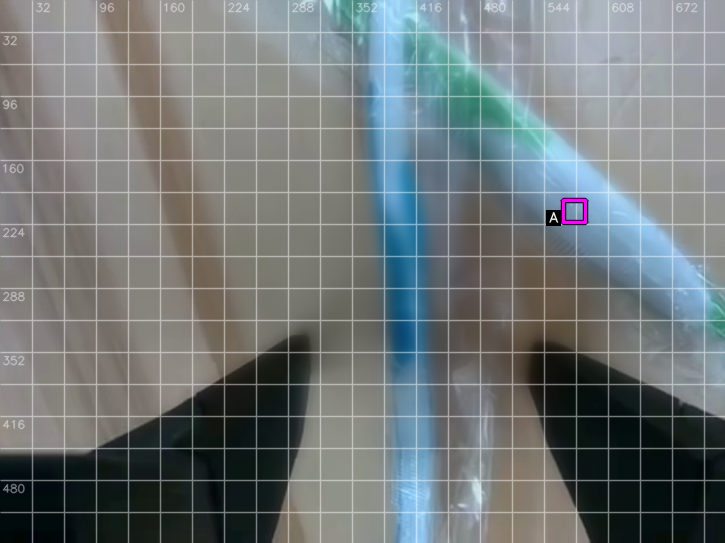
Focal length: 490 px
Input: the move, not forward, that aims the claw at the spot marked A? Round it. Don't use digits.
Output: three centimetres right; three centimetres up
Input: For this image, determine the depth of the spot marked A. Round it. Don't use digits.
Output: nine centimetres
